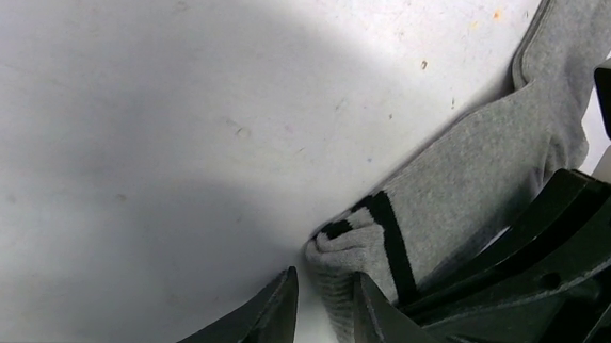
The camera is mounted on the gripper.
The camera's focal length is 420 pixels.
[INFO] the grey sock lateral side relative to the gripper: Right
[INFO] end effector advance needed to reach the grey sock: 53 millimeters
